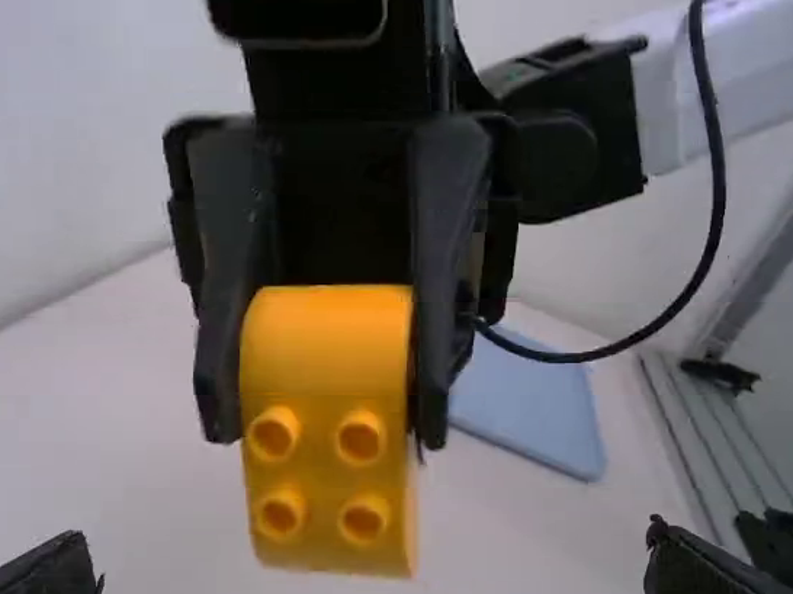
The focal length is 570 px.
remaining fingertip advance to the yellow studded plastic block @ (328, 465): 12 mm.
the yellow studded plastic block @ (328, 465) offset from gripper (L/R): 7 mm to the left.
